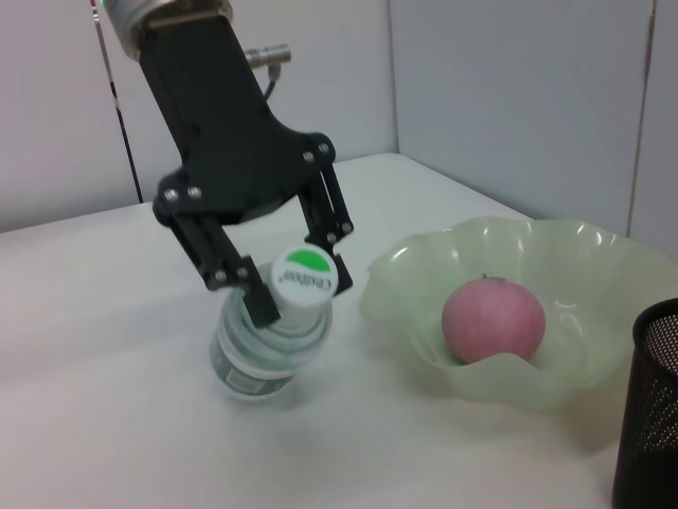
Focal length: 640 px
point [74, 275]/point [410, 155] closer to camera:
Point [74, 275].
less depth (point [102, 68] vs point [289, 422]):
Point [289, 422].
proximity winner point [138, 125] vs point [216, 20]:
Point [216, 20].
